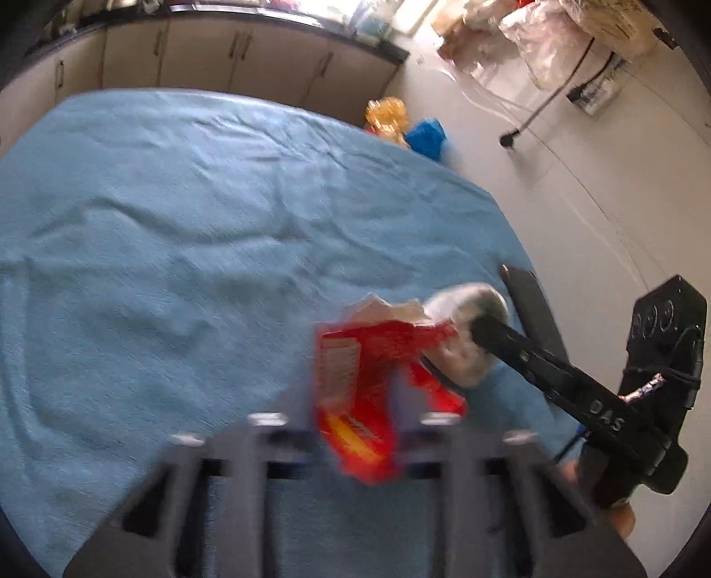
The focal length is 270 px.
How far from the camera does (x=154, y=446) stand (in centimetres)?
7.8

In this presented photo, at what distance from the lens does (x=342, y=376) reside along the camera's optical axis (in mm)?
103

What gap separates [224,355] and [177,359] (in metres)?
0.023

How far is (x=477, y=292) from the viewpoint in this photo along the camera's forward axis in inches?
5.91

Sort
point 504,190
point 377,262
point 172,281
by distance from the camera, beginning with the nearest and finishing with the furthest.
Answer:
point 172,281 < point 377,262 < point 504,190

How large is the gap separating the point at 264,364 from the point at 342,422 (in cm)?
4.7

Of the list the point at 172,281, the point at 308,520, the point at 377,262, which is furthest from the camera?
the point at 377,262

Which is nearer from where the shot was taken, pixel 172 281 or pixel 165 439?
pixel 165 439

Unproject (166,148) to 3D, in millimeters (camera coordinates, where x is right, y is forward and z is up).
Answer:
(-152, 159, 119)

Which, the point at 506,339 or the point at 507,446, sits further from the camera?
the point at 506,339

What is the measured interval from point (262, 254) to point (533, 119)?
0.649m

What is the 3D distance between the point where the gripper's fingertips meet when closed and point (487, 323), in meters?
0.080

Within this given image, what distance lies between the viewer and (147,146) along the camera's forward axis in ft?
0.494

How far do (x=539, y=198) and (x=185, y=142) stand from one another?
1.945 feet

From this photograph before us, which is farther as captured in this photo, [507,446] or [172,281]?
[172,281]

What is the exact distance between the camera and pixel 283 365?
12.6 cm

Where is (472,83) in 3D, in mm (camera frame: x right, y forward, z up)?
(353, 573, 632)

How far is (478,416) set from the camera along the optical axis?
0.530ft

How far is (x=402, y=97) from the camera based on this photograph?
0.911 metres

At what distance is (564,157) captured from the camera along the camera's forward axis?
1.222ft

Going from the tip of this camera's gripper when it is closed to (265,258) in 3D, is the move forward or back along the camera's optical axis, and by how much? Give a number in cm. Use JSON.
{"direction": "forward", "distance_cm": 2.2}

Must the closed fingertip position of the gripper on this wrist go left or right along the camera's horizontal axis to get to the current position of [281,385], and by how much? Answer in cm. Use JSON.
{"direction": "left", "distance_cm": 3.4}

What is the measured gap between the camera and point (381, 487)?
0.112 meters

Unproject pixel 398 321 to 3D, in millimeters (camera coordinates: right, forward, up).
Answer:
(19, 115, -11)

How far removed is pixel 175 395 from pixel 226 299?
0.182 feet

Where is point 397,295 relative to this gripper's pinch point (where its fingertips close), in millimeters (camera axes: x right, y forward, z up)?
(30, 53, 35)
